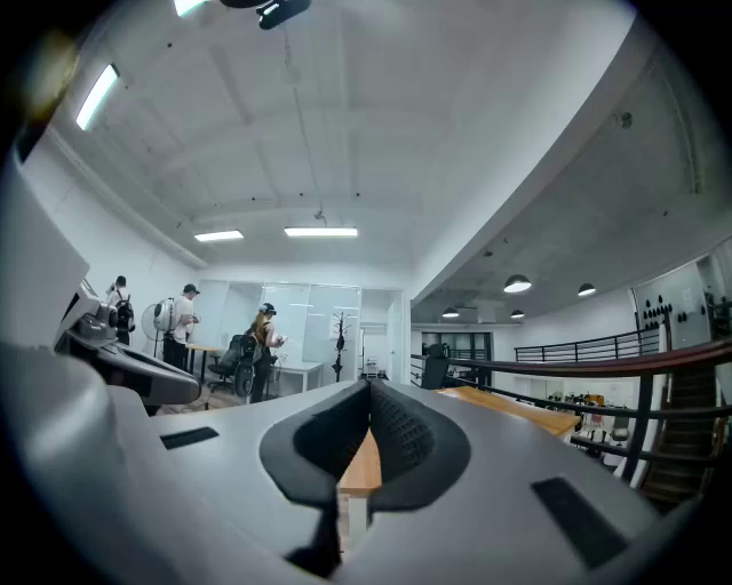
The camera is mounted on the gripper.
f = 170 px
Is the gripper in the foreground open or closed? The gripper appears to be slightly open, with a gap between its dark fingers.
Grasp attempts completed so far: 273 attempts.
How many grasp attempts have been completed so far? A total of 273 grasp attempts have been completed so far.
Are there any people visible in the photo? Yes, there are.
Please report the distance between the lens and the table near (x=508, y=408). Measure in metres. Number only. 0.77
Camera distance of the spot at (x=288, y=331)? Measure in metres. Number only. 3.67
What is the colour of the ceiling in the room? White
